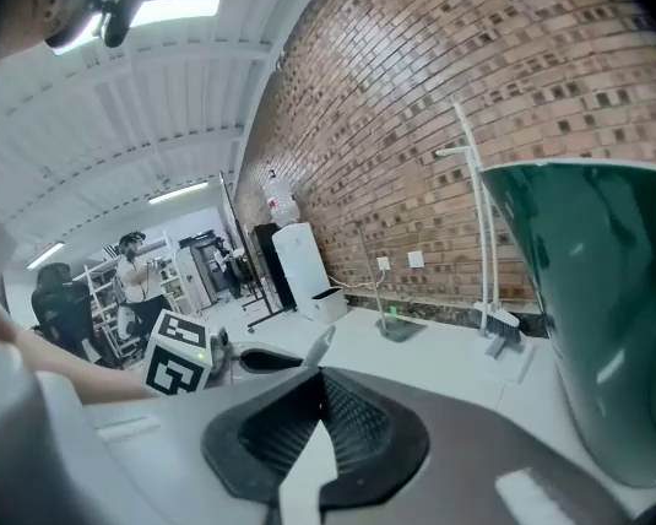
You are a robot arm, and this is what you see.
### Which of these two is further from the camera: the spot at (278, 184), the spot at (480, 271)? Answer in a sentence.
The spot at (278, 184) is the farther one.

### Tell me the distance from the viewpoint to the spot at (359, 298). Answer in feet. Answer in a sentence.
It's roughly 5.1 ft from the lens.

### Is the spot at (328, 283) nearer the camera than the spot at (255, 351), or is it the reverse? Answer in a sentence.
The closer one is the spot at (255, 351).

### Can you estimate how far the spot at (359, 298) is from the spot at (255, 351)? Answer in feet. Answer in a sentence.
They're about 4.5 ft apart.

### i need the depth for the spot at (218, 130)
Answer in feet. Tell me briefly.
7.9 ft.

### How far is the spot at (467, 156) from where the picture was taken? Answer in feet. Answer in a sentence.
It's 1.7 ft away.

### Quick check: how far is the spot at (328, 283) from the spot at (218, 130)? Answer in feet. Tell me briefly.
Roughly 9.8 ft in a straight line.

